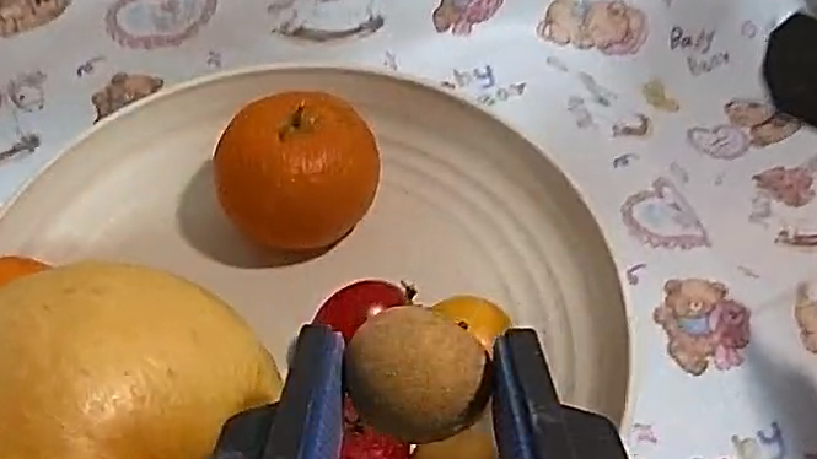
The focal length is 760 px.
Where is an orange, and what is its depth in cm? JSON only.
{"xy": [293, 157], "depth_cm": 20.9}
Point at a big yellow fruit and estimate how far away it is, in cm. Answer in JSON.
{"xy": [89, 384], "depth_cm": 11.1}
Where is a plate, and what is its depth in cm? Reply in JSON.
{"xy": [471, 212], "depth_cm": 23.2}
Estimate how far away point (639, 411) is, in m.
0.19
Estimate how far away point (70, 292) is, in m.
0.12
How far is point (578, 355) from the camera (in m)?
0.20
